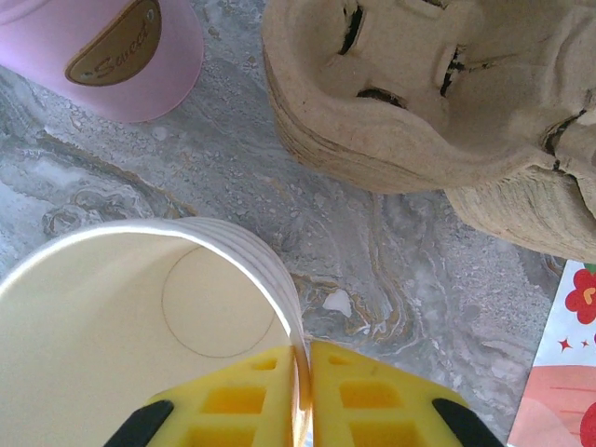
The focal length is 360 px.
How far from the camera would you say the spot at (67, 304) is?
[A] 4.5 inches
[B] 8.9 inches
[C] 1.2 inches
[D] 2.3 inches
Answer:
A
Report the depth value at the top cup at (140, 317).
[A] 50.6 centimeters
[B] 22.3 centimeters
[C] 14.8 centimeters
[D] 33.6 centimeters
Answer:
C
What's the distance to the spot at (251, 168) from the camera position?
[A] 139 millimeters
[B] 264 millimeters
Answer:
B
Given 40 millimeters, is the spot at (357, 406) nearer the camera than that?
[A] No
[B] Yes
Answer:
A
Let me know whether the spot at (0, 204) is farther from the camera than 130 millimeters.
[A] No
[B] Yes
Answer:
B
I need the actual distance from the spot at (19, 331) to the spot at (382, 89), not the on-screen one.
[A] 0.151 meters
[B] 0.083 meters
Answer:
A
